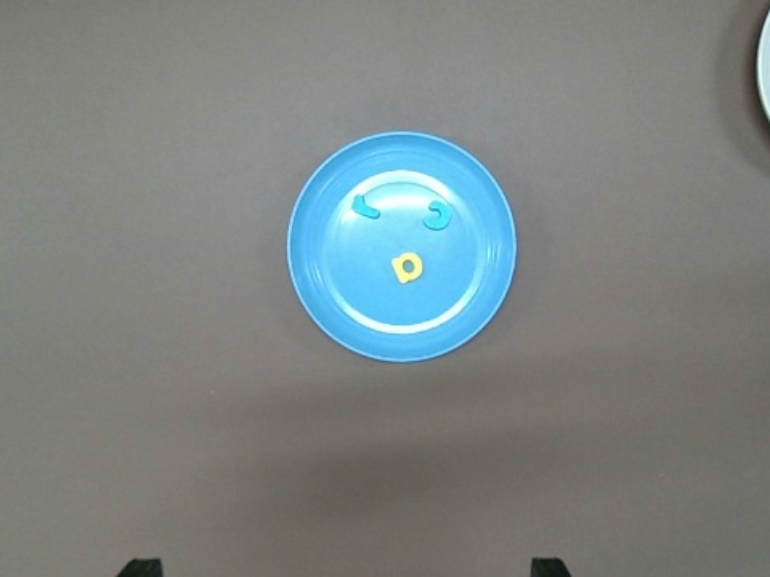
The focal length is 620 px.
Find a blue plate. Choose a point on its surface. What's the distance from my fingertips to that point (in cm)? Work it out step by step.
Where the fingertips would meet: at (349, 572), depth ≈ 16.4 cm
Blue plate: at (403, 226), depth ≈ 55.4 cm
Forward = object depth - fingertip depth = 55.4 - 16.4 = 39.0 cm
Right of the fingertips ≈ 2.4 cm
Down from the fingertips ≈ -16.1 cm
Straight-line distance = √(forward² + right² + down²) = √(39.0² + 2.4² + (-16.1)²) = 42.3 cm
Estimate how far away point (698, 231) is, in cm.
56.0
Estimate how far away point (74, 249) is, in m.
0.560
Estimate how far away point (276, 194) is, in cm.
55.5
